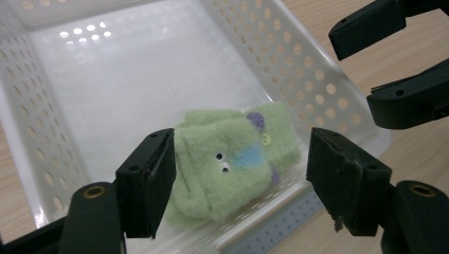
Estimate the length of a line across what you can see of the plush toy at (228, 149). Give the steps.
Physical size: about 8.0 cm
Opposite edges: (224, 111), (235, 211)
Size in pixels = sqrt((235 - 224)^2 + (211 - 111)^2) = 101 px
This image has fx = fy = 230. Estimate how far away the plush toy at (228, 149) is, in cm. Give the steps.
Depth = focal length * physical size / size in pixels = 230 * 8.0 / 101 = 18.2 cm
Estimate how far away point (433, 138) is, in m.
0.276
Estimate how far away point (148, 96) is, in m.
0.233
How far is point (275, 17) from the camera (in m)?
0.205
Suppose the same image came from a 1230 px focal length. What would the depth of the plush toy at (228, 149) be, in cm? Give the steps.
Depth = focal length * physical size / size in pixels = 1230 * 8.0 / 101 = 97.4 cm
